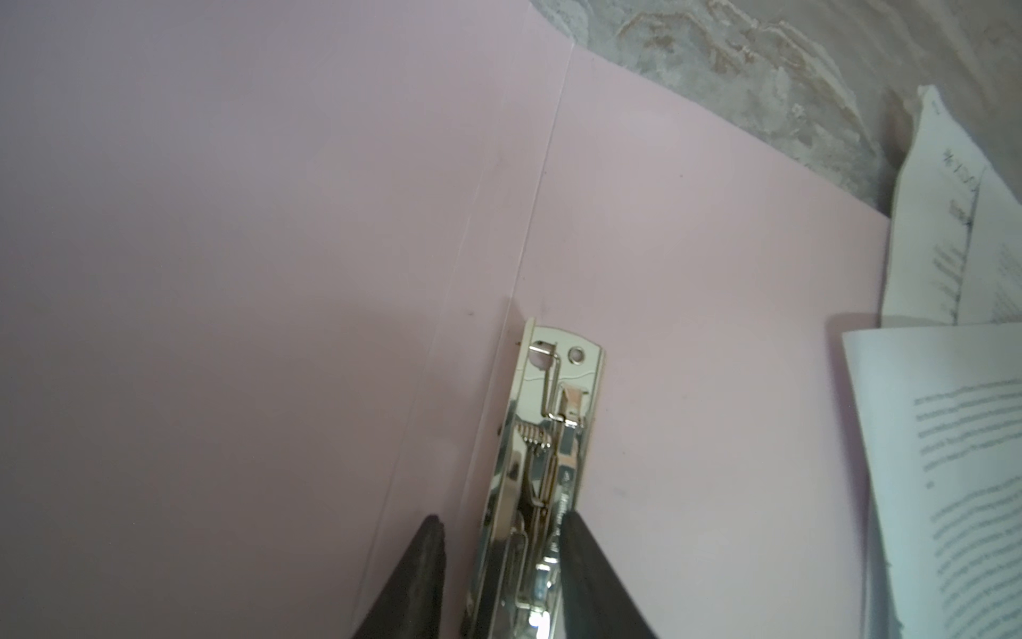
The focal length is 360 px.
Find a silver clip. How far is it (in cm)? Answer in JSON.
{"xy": [551, 402], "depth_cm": 11.1}
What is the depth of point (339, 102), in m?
0.11
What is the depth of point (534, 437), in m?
0.11
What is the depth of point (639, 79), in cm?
14.5
